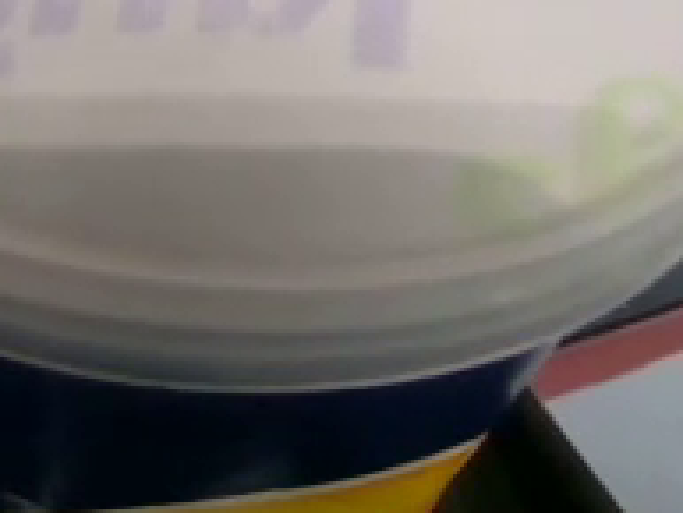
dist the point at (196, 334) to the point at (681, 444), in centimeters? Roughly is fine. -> around 151cm
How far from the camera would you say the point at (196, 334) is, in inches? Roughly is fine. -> around 2in
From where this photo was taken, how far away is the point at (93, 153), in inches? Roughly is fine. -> around 2in
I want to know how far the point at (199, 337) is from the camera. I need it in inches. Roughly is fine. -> around 2in
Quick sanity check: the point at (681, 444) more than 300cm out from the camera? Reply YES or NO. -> NO
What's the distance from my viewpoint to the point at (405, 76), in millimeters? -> around 58mm
